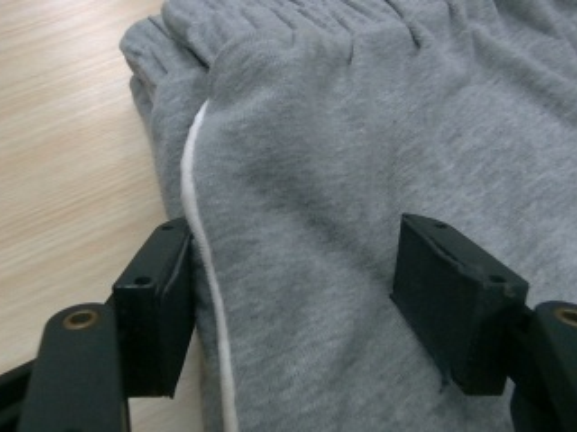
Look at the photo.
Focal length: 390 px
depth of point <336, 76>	136 mm
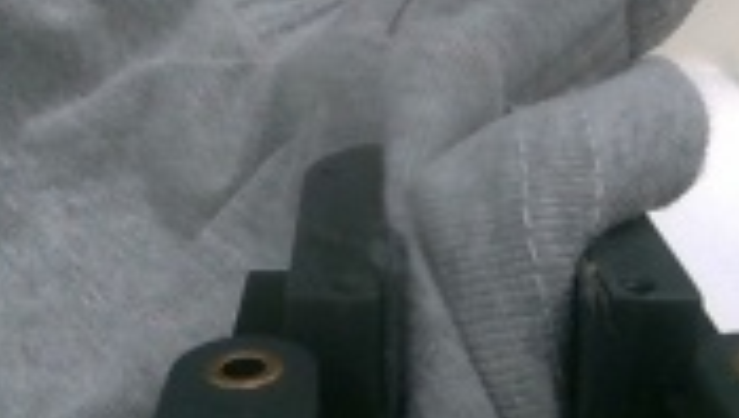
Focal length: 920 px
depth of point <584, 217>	87 mm
